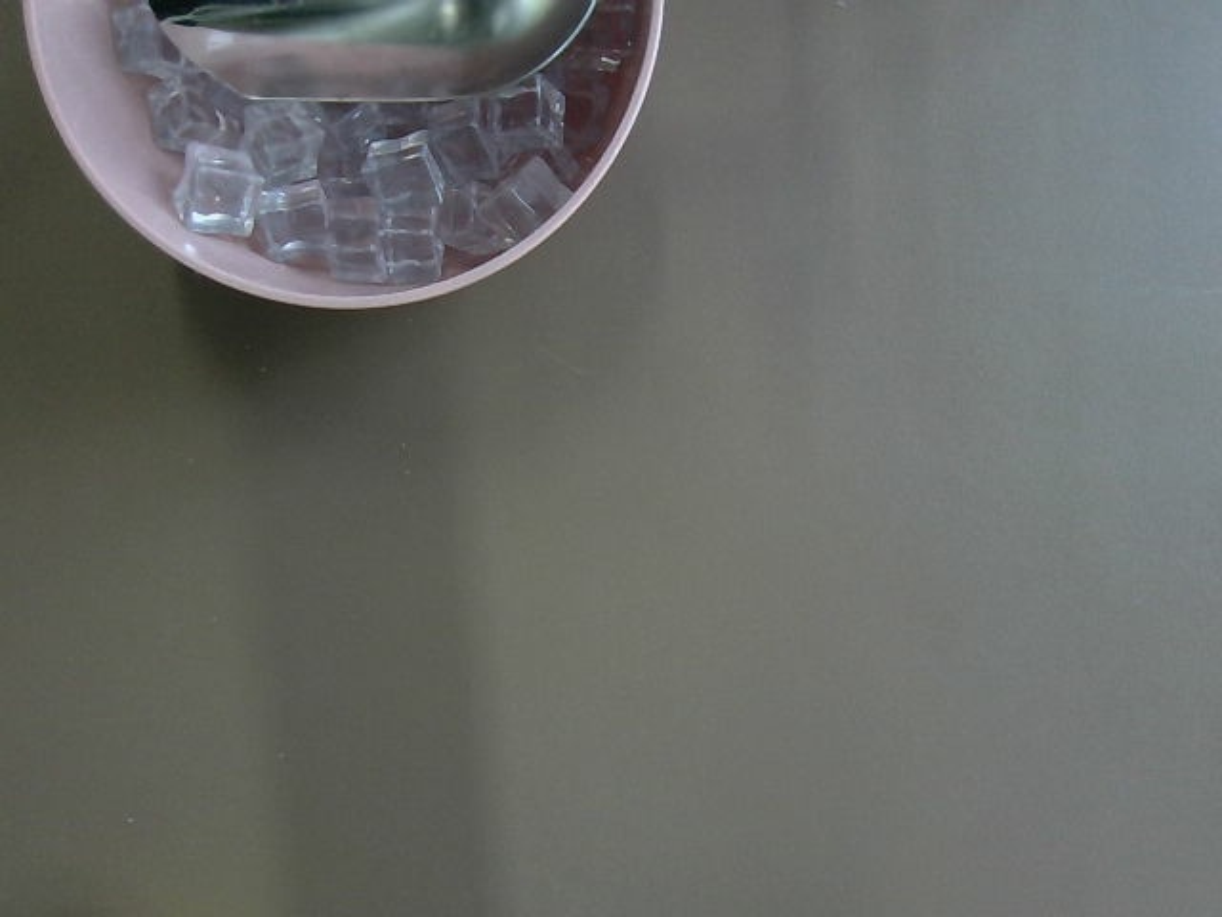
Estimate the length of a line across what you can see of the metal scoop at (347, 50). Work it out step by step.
Actual size ≈ 12.9 cm
Edge pixels: (182, 50), (562, 50)
Size in pixels = 562 - 182 = 380 px
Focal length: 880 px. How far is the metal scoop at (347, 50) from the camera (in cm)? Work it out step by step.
Distance = focal length · actual size / size in pixels = 880 · 12.9 / 380 = 29.9 cm
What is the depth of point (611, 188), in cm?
37.5
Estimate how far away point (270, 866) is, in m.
0.386
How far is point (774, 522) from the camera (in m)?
0.382
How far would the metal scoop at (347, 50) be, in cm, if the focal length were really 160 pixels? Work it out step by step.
Distance = focal length · actual size / size in pixels = 160 · 12.9 / 380 = 5.4 cm
